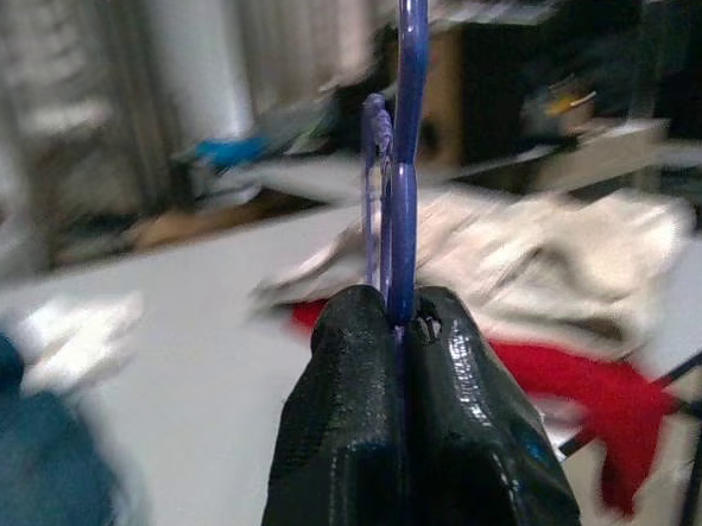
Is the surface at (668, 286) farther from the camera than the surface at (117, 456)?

Yes

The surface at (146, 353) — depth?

50.2 cm

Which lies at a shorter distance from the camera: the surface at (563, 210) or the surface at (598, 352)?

The surface at (598, 352)

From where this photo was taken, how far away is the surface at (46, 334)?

53.0 cm

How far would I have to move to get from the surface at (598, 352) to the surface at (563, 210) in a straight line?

26.8 cm

